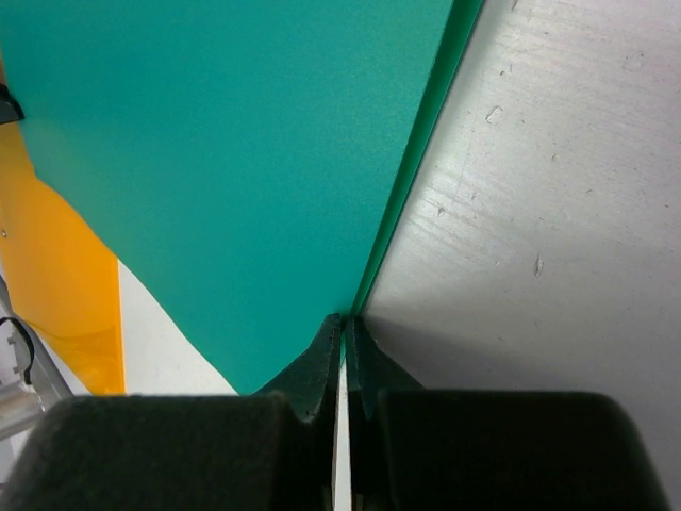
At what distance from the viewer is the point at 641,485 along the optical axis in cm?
2.9

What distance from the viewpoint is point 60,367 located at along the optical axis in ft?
1.600

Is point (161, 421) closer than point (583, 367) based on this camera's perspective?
Yes

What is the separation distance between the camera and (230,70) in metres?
0.154

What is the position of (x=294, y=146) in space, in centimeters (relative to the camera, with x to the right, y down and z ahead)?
(-1.8, -3.9, 14.5)

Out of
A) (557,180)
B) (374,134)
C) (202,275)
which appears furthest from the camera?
(202,275)

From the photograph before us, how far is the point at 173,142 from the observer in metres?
0.194

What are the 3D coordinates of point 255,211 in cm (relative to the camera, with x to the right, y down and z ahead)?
(-3.6, -1.9, 16.9)

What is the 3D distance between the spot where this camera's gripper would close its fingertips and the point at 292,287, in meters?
0.030

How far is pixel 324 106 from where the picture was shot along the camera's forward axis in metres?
0.131

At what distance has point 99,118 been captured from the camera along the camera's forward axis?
23.7cm

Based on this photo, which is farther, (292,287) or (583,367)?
(292,287)

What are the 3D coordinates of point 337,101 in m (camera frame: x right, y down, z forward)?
(-0.002, -0.048, 0.127)

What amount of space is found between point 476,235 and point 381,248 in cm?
3.2

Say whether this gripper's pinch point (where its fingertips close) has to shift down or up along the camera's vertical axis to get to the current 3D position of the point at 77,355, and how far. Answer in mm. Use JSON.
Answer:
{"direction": "down", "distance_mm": 72}

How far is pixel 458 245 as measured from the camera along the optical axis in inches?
4.62

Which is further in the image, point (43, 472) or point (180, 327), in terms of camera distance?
point (180, 327)

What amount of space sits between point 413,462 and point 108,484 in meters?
0.022

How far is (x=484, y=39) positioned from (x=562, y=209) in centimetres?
4.4

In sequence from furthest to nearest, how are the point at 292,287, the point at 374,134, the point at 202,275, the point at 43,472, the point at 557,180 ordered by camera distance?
the point at 202,275, the point at 292,287, the point at 374,134, the point at 557,180, the point at 43,472

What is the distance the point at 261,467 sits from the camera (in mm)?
32

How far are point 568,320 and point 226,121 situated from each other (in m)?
0.138

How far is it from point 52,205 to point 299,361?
0.338m

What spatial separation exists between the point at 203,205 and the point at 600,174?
0.159 m

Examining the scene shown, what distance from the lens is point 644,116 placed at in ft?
0.273

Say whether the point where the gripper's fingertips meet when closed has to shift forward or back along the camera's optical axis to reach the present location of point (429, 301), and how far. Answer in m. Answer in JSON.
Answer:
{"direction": "back", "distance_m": 0.020}

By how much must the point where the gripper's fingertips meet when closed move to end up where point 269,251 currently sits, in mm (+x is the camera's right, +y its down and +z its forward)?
(-29, -26, 22)
